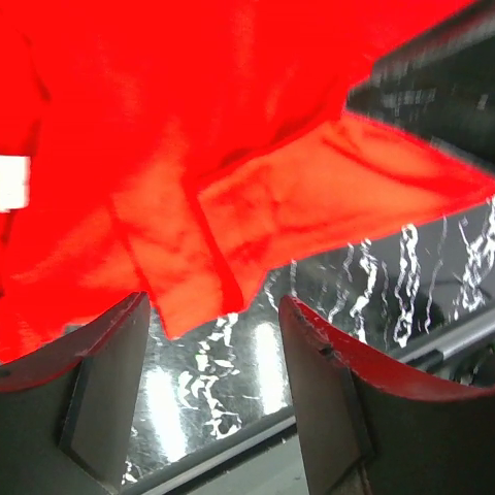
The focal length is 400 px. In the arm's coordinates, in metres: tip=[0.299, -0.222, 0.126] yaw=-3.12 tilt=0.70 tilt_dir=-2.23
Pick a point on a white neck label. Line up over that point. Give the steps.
White neck label: pixel (4, 180)
Spot straight below the gripper: (132, 229)
Gap right in the image ≈ -0.063 m
Gap up in the image ≈ 0.035 m
Image right, in the arm's axes = (cos(yaw), sin(yaw)) = (cos(-3.12), sin(-3.12)) = (-1.000, -0.022)
Image up, in the arm's axes = (-sin(yaw), cos(yaw)) = (0.022, -1.000)
Move = gap right × image right + gap up × image up = -0.063 × (-1.000, -0.022) + 0.035 × (0.022, -1.000) = (0.064, -0.034) m
New position = tip + move = (0.299, -0.222) + (0.064, -0.034) = (0.363, -0.256) m
Distance to move = √(0.064² + (-0.034)²) = 0.072 m
Lined up before moving (within 0.02 m)? 0.072 ≥ 0.02, so no
